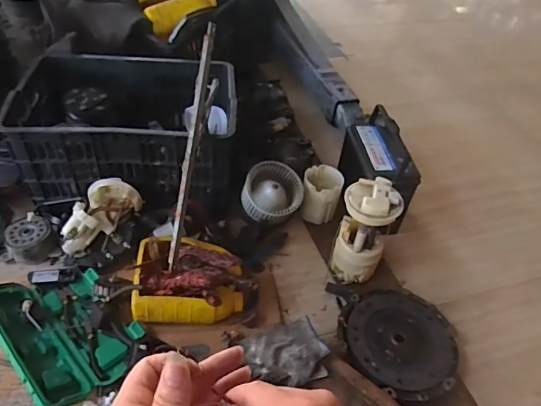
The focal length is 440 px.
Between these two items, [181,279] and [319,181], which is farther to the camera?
[319,181]

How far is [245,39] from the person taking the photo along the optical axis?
1.634 m

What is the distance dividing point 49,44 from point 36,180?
16.05 inches

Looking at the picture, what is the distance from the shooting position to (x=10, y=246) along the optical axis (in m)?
0.984

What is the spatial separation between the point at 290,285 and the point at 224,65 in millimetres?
592

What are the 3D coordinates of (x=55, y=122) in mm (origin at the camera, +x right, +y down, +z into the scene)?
(-569, -213, 1176)

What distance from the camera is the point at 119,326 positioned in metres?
0.876

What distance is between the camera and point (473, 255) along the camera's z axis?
3.866ft

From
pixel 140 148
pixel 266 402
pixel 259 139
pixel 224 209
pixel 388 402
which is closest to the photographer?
pixel 266 402

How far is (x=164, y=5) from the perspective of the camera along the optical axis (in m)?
1.356

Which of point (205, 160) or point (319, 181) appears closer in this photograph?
point (205, 160)

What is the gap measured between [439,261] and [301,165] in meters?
0.435

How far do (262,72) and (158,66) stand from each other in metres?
0.550

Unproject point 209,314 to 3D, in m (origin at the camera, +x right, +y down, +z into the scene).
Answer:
(-0.121, 0.221, 0.872)

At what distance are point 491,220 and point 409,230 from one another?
0.368 m

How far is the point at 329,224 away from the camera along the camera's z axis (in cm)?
117.6

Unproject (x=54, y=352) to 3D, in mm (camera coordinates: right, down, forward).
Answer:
(-408, 282, 824)

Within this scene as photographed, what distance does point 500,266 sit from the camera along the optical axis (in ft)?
3.772

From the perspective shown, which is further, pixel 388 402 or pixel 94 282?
pixel 94 282

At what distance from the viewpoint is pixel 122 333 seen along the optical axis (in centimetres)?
86.9

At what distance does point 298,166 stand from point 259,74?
2.144 ft

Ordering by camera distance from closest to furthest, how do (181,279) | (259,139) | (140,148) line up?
(181,279) → (140,148) → (259,139)

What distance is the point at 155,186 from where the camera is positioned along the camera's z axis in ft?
3.482
